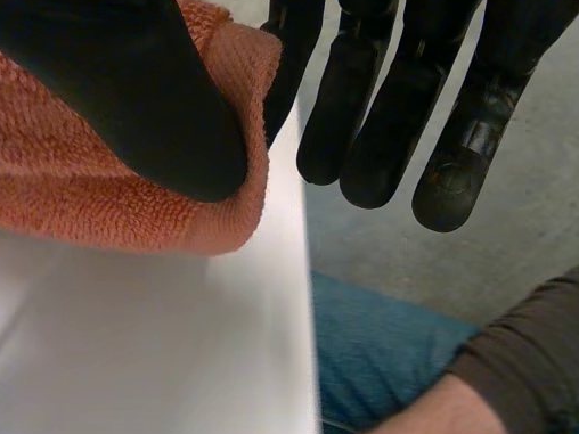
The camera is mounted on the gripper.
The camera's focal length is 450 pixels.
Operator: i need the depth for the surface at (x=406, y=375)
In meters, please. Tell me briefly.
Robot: 0.369 m from the camera.
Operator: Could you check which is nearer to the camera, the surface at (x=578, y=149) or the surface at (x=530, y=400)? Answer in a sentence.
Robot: That would be the surface at (x=530, y=400).
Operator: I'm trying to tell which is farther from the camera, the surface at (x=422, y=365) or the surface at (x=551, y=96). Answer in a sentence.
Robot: The surface at (x=551, y=96) is further.
